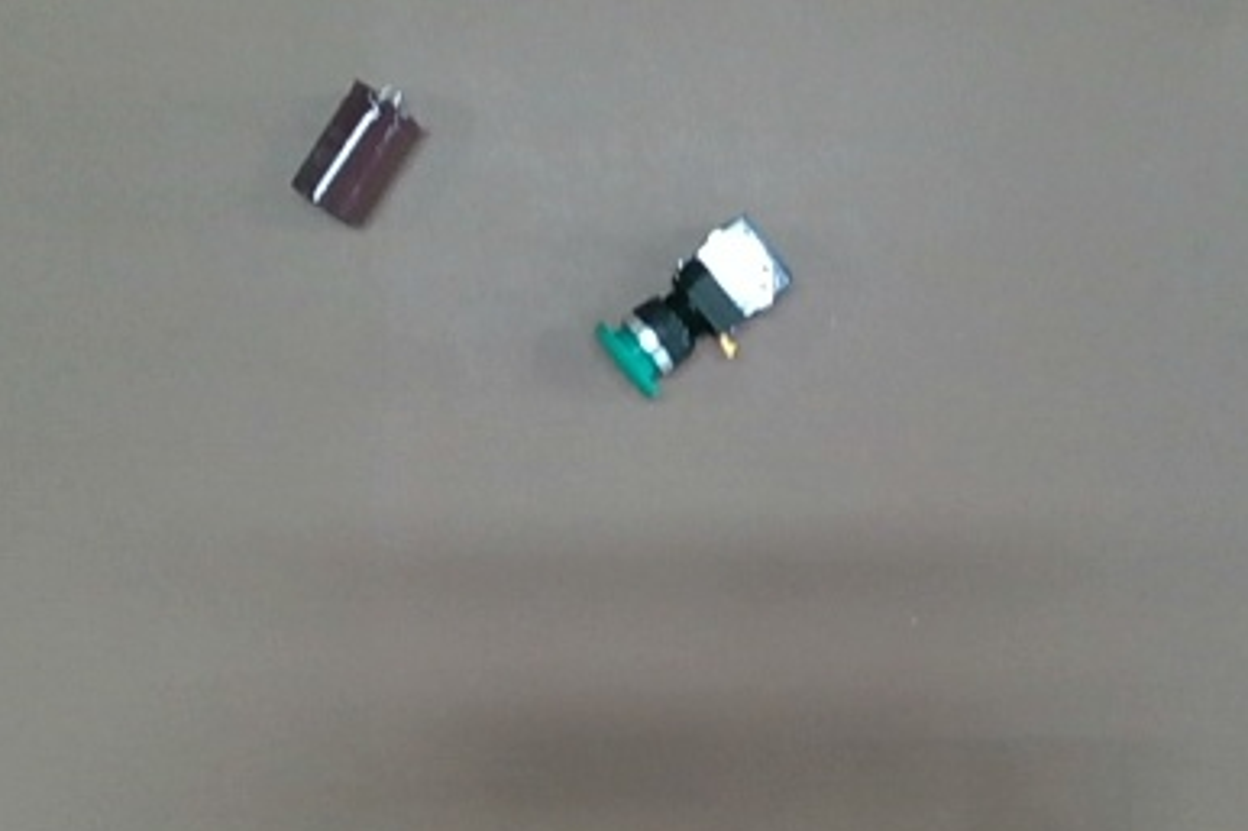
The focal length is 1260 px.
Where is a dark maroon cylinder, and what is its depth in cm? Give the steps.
Pixel: (357, 153)
Edges: (322, 213), (399, 93)
Span in the image = sqrt((399 - 322)**2 + (213 - 93)**2) = 143 px
Physical span ~ 5.7 cm
Distance from the camera = focal length * physical span / span in the image = 1260 * 5.7 / 143 = 50.2 cm
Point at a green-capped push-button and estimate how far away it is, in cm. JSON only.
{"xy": [680, 318], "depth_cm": 51.6}
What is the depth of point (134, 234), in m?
0.533
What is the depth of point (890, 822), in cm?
56.7
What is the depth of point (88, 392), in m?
0.543
